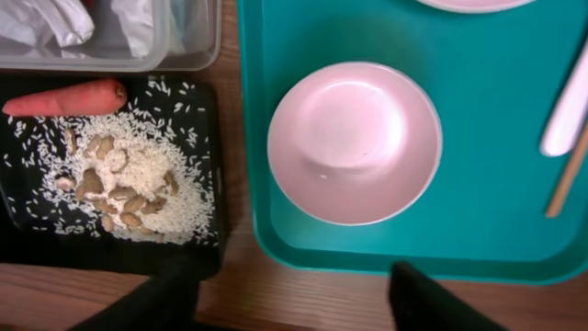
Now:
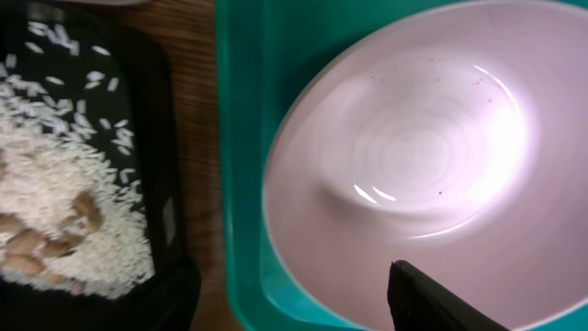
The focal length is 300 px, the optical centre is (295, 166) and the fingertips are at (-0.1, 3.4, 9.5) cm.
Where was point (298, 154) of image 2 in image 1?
[286, 136]
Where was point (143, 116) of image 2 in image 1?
[202, 124]
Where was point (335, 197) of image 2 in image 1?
[308, 159]
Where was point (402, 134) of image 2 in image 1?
[338, 122]
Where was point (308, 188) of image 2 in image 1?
[294, 156]
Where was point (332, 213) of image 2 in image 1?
[310, 170]
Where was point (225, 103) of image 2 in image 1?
[247, 112]
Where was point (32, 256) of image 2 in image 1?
[135, 215]
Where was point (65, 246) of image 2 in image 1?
[158, 204]
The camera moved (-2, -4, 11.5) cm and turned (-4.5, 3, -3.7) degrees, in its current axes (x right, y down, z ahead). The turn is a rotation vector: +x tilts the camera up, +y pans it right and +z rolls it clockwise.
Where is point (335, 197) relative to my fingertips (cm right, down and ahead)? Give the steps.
In image 1: (308, 159)
Lens distortion: small
With the camera's turn undone = (308, 159) rotated by (4.5, -3, 3.7) degrees = (294, 136)
Parallax in y = 136 - 197 = -61 px
Pixels from centre = 136 - 166 = -30 px
Depth = (focal length * move down - pixels from centre * move ahead) / parallax = (300 * (-4) - (-30) * 11.5) / (-61) = (-1200 - (-345)) / (-61) = -855 / (-61) = 14.0 cm
Right of the camera = (x - centre x) * depth / focal length = (335 - 295) * 14.0 / 300 = 1.9 cm
Down from the camera = (y - centre y) * depth / focal length = (197 - 166) * 14.0 / 300 = 1.4 cm
From the fingertips = (right, down, depth) - fingertips = (1.9, 1.4, 14.0) - (-0.1, 3.4, 9.5) = (2.0, -2.0, 4.5) cm
Would closing now pinch that exact spot? no
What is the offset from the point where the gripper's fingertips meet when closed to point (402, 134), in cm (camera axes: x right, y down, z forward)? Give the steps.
In image 1: (338, 122)
Lens distortion: small
With the camera's turn undone = (338, 122) rotated by (4.5, -3, 3.7) degrees = (326, 100)
Parallax in x = 326 - 402 = -76 px
Pixels from centre = 326 - 295 = 31 px
Depth = (focal length * move right - pixels from centre * move ahead) / parallax = (300 * (-2) - 31 * 11.5) / (-76) = (-600 - 356.5) / (-76) = -956.5 / (-76) = 12.6 cm
Right of the camera = (x - centre x) * depth / focal length = (402 - 295) * 12.6 / 300 = 4.5 cm
Down from the camera = (y - centre y) * depth / focal length = (134 - 166) * 12.6 / 300 = -1.3 cm
From the fingertips = (right, down, depth) - fingertips = (4.5, -1.3, 12.6) - (-0.1, 3.4, 9.5) = (4.6, -4.7, 3.1) cm
Would closing now pinch that exact spot? no
